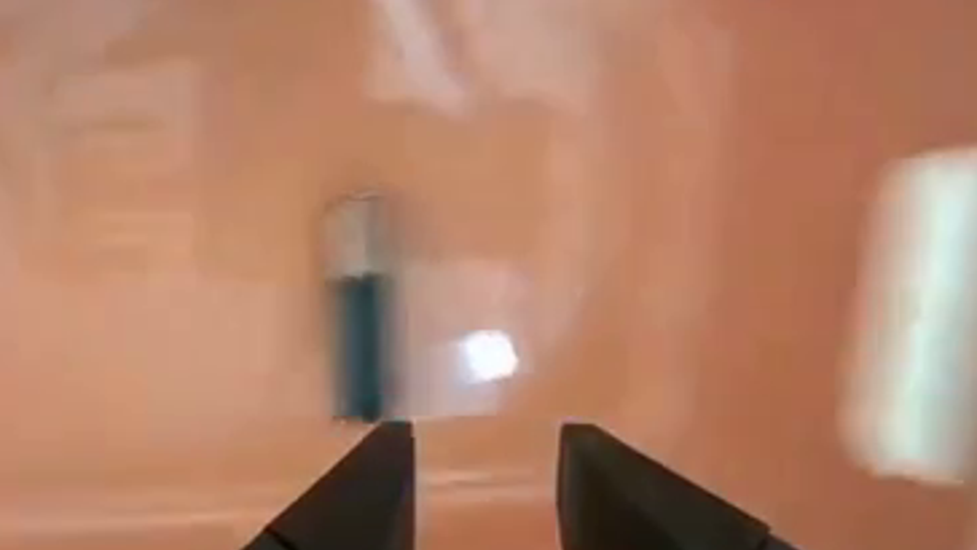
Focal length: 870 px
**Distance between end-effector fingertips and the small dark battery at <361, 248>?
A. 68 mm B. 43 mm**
A

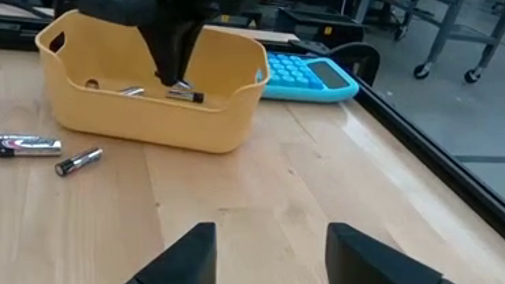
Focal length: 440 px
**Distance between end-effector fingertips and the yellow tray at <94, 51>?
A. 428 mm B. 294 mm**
A

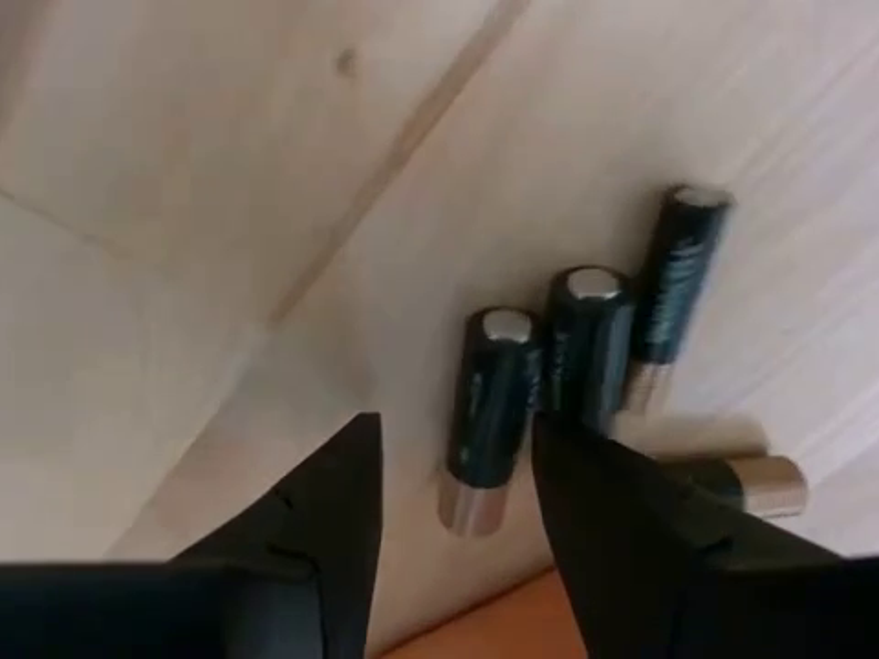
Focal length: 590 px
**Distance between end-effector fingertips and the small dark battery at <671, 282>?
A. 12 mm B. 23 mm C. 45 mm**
C

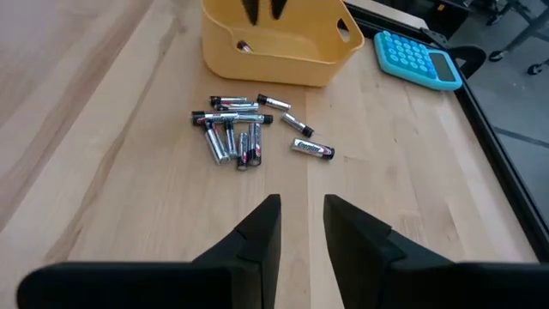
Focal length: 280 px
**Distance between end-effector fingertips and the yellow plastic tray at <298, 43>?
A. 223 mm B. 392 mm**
B

